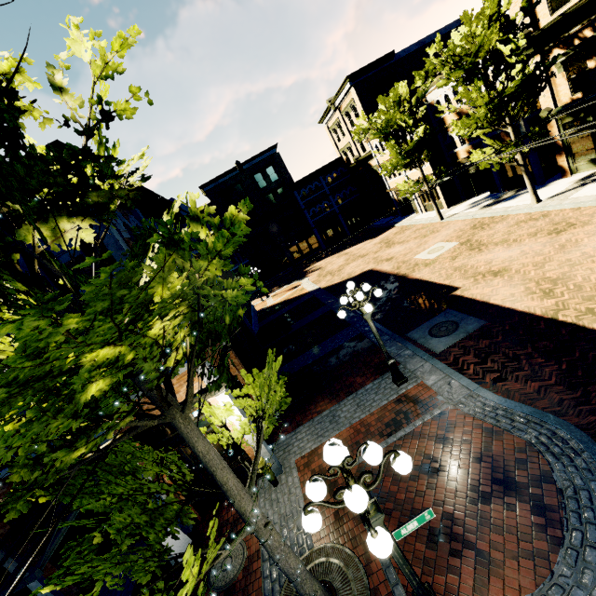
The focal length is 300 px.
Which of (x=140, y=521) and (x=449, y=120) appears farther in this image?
(x=449, y=120)

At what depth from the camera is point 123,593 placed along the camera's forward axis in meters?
7.70

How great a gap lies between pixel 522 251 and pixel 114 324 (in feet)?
51.7

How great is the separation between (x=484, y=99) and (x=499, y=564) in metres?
17.3

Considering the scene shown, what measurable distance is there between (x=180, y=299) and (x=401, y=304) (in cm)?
1297

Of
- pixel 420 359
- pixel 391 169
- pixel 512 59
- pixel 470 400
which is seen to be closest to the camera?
pixel 470 400

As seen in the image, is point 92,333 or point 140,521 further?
point 140,521

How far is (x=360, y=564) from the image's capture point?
18.2ft

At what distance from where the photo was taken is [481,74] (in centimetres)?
1520

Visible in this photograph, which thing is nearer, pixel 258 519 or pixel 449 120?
pixel 258 519

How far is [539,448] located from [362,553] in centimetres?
402

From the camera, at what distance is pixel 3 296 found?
2.77 meters

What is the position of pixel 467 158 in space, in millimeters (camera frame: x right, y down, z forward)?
(13276, -10935, 23406)

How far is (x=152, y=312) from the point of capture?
2.74 metres

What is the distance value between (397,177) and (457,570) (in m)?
31.4

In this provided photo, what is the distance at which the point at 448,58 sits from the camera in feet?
47.6

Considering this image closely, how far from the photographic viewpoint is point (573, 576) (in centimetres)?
420

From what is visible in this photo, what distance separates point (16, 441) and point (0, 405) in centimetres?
37

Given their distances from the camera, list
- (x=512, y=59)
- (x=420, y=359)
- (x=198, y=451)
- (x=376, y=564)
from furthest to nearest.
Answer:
(x=512, y=59)
(x=420, y=359)
(x=376, y=564)
(x=198, y=451)

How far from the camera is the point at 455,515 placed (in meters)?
5.51

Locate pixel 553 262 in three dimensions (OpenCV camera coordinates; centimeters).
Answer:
(964, -135, 1123)

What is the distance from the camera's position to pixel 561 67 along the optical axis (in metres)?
15.7

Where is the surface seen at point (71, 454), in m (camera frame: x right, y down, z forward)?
(-2.22, 1.53, 2.91)
